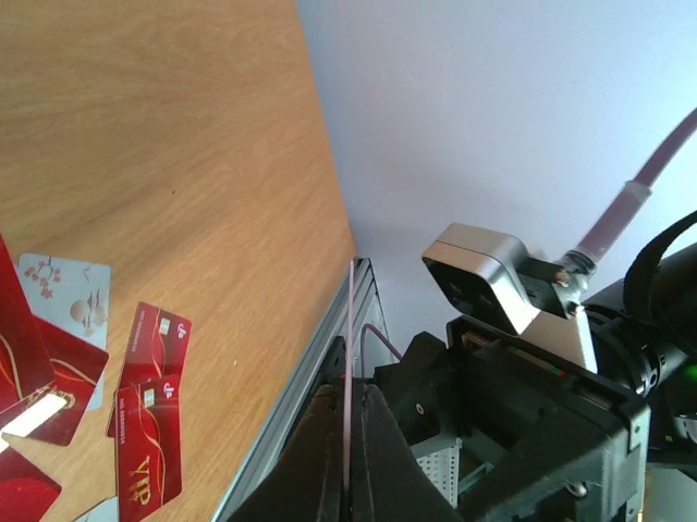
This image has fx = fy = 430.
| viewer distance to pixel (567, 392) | 171mm |
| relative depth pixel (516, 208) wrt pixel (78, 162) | 413mm |
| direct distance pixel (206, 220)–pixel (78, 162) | 118mm |
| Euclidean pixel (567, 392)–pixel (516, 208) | 541mm |
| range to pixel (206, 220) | 358mm |
